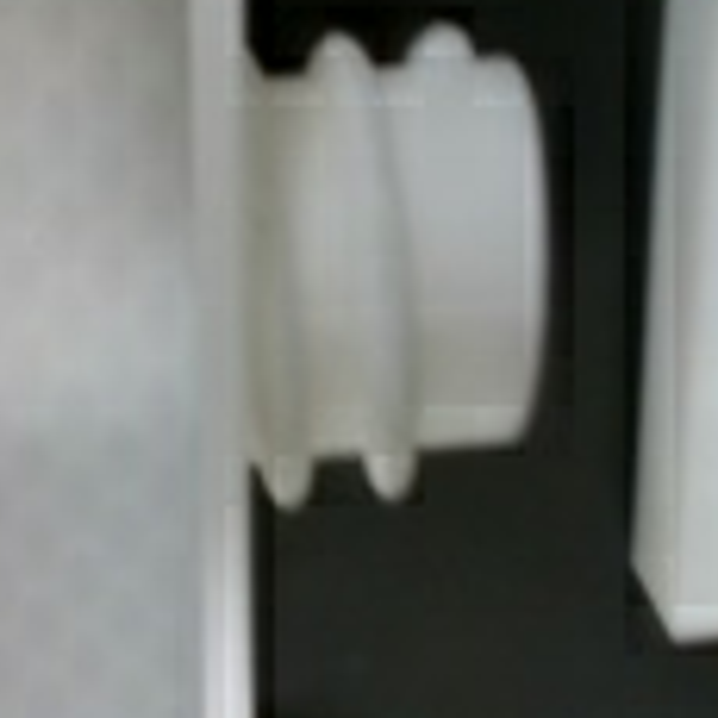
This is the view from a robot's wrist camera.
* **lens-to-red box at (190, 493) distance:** Not found.
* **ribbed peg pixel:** (402, 271)
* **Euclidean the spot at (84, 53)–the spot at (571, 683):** 82 millimetres.
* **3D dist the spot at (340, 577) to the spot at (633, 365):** 41 millimetres.
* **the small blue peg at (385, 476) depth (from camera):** Not in this picture.
